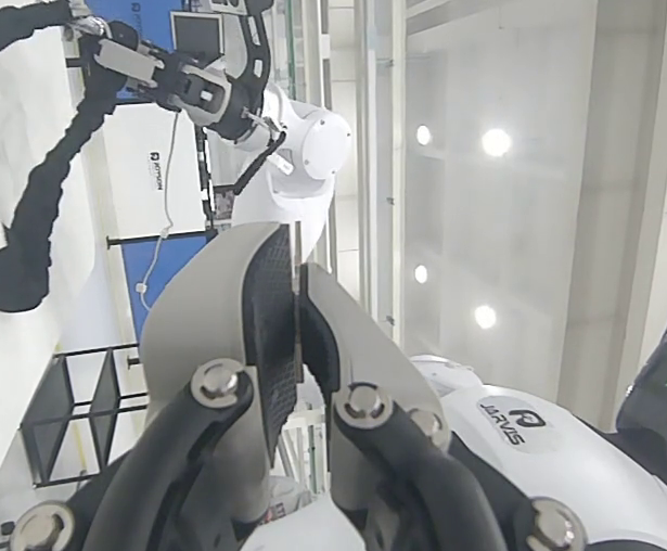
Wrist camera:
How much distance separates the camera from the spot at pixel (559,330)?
Close to 5.4 metres.
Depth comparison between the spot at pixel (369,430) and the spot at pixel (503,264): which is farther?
The spot at pixel (503,264).
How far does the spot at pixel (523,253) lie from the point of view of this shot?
5.4 metres.
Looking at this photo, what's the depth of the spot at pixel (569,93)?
Roughly 4.7 metres from the viewpoint.
